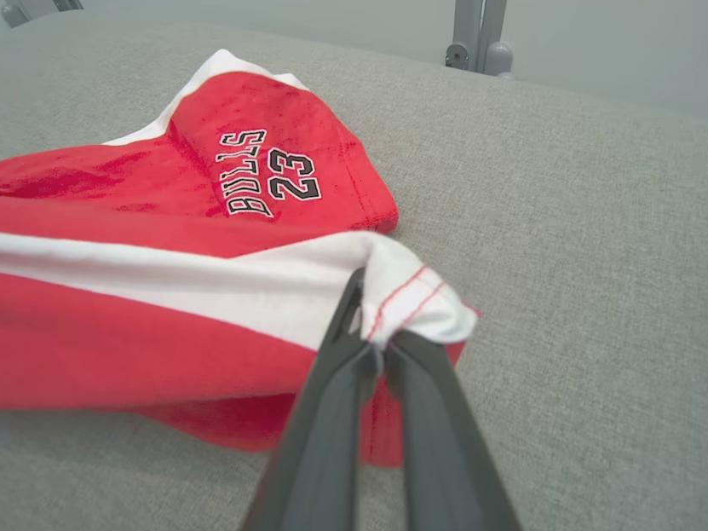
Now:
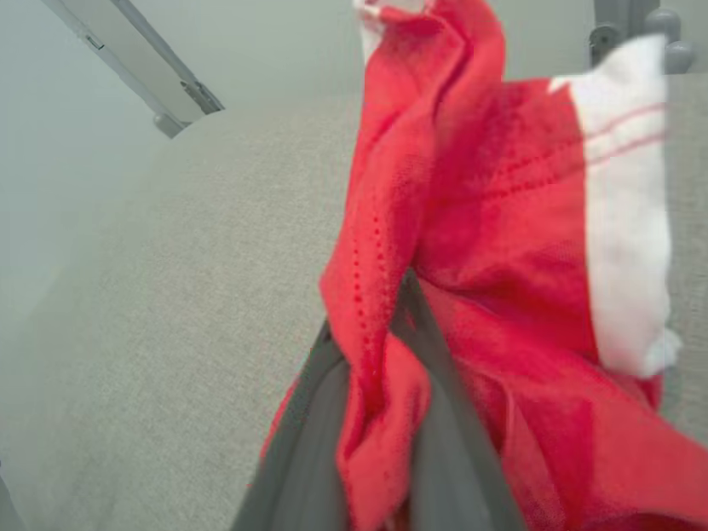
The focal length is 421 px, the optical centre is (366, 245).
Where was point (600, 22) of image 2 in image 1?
[456, 40]
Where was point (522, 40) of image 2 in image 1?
[395, 38]
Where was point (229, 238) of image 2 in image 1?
[74, 111]
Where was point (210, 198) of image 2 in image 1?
[60, 76]
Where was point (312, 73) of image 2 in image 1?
[200, 13]
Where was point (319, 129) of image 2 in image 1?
[192, 41]
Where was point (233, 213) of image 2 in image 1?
[84, 91]
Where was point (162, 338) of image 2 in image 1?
out of view
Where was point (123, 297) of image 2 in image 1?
out of view
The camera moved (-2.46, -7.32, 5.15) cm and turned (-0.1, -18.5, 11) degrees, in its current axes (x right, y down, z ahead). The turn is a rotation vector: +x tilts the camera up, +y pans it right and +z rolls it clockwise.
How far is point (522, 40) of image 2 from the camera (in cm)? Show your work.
In image 1: (395, 38)
Lens distortion: small
Corrected for the turn = (395, 38) rotated by (0.1, 18.5, -11) degrees = (494, 9)
Parallax in y = 9 - 40 = -31 px
Pixels from centre = 9 - 245 = -236 px
Depth = (focal length * move down - pixels from centre * move ahead) / parallax = (421 * (-7.32) - (-236) * 5.15) / (-31) = (-3081.72 - (-1215.4)) / (-31) = -1866.32 / (-31) = 60.2 cm
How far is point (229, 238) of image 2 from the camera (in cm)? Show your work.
In image 1: (74, 111)
Lens distortion: small
Corrected for the turn = (74, 111) rotated by (0.1, 18.5, -11) degrees = (227, 168)
Parallax in y = 168 - 238 = -70 px
Pixels from centre = 168 - 245 = -77 px
Depth = (focal length * move down - pixels from centre * move ahead) / parallax = (421 * (-7.32) - (-77) * 5.15) / (-70) = (-3081.72 - (-396.55)) / (-70) = -2685.17 / (-70) = 38.4 cm
